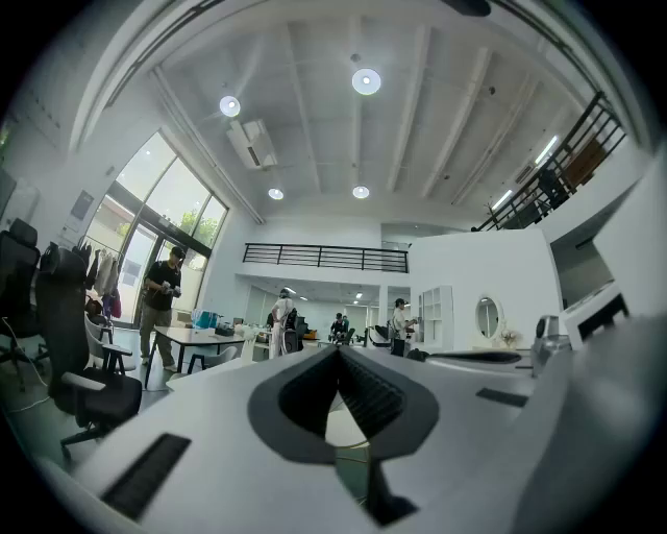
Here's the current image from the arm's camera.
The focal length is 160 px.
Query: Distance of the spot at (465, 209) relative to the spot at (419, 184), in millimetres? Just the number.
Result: 2420
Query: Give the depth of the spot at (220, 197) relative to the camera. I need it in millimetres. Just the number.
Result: 4253
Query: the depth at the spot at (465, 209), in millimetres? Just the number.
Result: 5192
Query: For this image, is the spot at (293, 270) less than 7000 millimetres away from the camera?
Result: yes
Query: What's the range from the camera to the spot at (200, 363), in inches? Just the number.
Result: 41.5
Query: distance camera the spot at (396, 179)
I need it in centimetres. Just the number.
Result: 490.6
